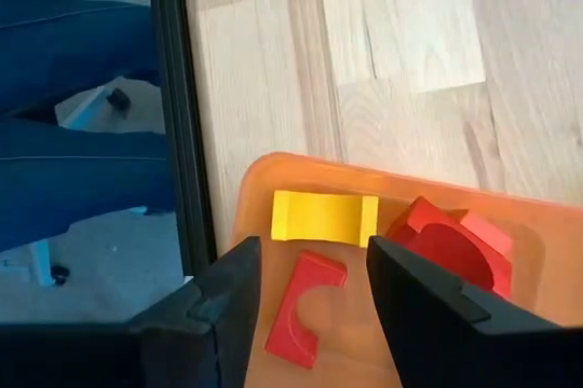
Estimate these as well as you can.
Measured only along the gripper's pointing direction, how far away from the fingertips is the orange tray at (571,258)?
3.4 inches or so.

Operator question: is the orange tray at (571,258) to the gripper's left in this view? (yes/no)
No.

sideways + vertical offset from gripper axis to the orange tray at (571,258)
The gripper should go 6.4 inches to the right and 2.2 inches down.

